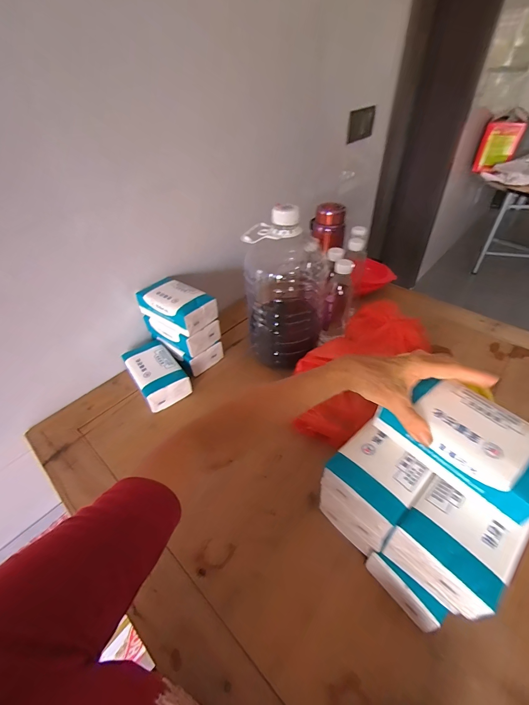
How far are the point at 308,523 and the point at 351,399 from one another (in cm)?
20.8

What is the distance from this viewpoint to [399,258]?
7.819 ft

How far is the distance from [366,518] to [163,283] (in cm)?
59.4

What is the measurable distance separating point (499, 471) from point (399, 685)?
27.9 cm

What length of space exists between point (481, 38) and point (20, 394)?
95.93 inches

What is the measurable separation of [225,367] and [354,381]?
449 millimetres

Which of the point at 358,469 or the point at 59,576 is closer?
the point at 59,576

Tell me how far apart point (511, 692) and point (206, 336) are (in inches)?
26.07

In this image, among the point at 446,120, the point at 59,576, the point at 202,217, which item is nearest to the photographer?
the point at 59,576

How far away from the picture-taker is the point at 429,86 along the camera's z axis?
1.757 m

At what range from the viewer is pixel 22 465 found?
65.3 centimetres

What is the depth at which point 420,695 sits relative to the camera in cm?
33.6

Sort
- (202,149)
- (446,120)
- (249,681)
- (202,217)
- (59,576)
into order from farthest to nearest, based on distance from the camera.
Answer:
1. (446,120)
2. (202,217)
3. (202,149)
4. (249,681)
5. (59,576)

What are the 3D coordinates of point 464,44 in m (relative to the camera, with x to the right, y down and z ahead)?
(1.017, -1.572, 1.560)

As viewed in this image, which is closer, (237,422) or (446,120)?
(237,422)

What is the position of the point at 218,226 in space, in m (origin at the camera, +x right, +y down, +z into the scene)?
(-0.163, -0.442, 1.076)

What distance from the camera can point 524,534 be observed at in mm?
293

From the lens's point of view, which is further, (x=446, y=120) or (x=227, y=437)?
(x=446, y=120)

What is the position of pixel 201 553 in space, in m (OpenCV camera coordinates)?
(-0.091, 0.289, 0.441)

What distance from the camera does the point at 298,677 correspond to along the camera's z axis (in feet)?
1.155

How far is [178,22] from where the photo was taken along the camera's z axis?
2.181ft

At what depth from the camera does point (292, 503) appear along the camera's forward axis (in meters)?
0.497

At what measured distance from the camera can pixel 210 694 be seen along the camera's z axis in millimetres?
347
